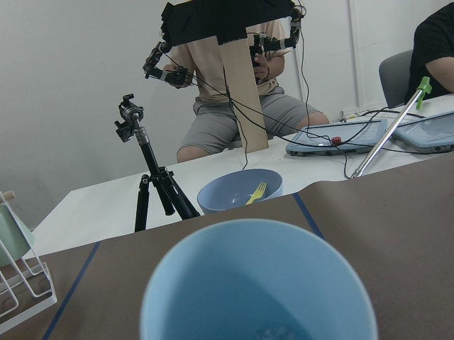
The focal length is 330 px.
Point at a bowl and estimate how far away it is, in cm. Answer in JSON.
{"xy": [230, 190], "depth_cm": 81.3}
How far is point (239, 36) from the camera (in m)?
1.09
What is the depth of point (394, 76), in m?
1.62
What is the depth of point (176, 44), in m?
1.11
